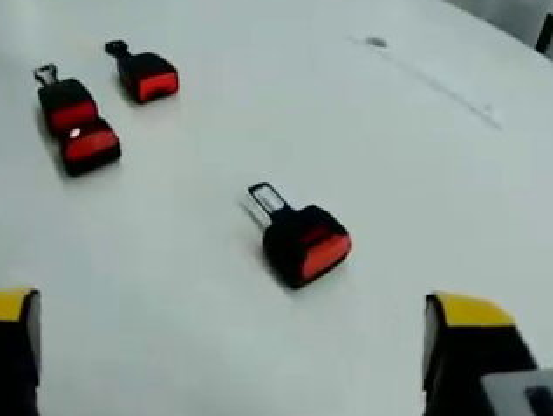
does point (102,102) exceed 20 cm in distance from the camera Yes.
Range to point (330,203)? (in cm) 31.2 cm or so.
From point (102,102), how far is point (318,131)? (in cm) Roughly 23.0 cm in a straight line.
